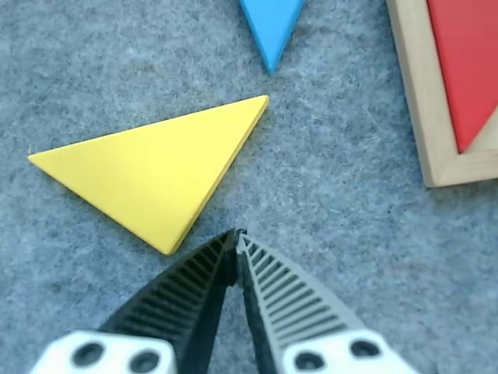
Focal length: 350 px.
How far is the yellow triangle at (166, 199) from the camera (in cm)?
12.5
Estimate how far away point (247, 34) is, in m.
0.133
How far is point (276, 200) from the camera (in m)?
0.128
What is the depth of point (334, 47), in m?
0.129
